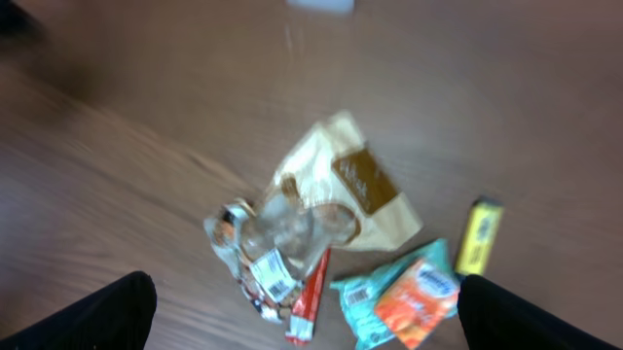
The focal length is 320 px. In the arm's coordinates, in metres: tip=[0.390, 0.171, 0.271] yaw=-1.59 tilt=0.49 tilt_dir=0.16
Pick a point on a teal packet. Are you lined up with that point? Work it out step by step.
Teal packet: at (360, 288)
Spot straight below the gripper: (330, 218)
Gap right in the picture ≈ 0.032 m
Gap up in the picture ≈ -0.076 m
Picture right, in the arm's axes = (cos(yaw), sin(yaw)) = (cos(-1.59), sin(-1.59)) = (-0.019, -1.000)
Picture up, in the arm's axes = (-sin(yaw), cos(yaw)) = (1.000, -0.019)
Move = gap right × picture right + gap up × picture up = 0.032 × (-0.019, -1.000) + (-0.076) × (1.000, -0.019) = (-0.077, -0.031) m
New position = tip + move = (0.390, 0.171) + (-0.077, -0.031) = (0.313, 0.140) m
Length of the move = √((-0.077)² + (-0.031)²) = 0.083 m
Lined up (within 0.02 m)? 0.083 ≥ 0.02, so no
